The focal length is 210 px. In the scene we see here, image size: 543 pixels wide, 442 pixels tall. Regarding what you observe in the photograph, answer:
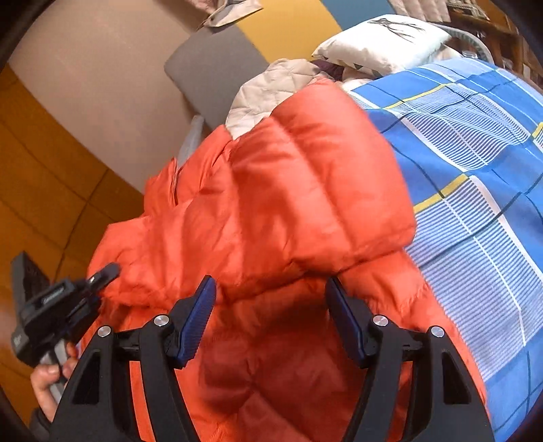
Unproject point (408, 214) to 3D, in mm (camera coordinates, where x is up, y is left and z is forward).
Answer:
(9, -86, 111)

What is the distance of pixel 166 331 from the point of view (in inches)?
2.74

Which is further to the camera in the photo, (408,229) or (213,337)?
(213,337)

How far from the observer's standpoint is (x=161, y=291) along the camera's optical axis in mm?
155

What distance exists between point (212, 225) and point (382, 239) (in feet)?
0.400

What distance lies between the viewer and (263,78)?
619 mm

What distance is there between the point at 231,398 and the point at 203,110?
38.71 inches

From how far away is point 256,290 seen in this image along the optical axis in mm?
139

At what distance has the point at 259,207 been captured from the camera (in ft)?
0.469

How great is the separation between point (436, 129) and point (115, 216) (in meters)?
1.693

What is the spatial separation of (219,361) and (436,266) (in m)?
0.180

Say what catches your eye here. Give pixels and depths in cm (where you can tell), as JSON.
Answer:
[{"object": "orange jacket", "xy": [272, 190], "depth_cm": 13.7}, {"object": "pillow", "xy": [383, 41]}]

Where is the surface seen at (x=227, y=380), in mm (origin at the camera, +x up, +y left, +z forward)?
(-112, 32, 125)

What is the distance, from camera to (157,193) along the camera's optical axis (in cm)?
32.0

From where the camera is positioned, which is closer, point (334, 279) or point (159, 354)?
point (159, 354)

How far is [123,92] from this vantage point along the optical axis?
877 millimetres

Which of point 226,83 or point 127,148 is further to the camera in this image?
point 127,148

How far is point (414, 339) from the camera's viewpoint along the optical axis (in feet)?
0.218
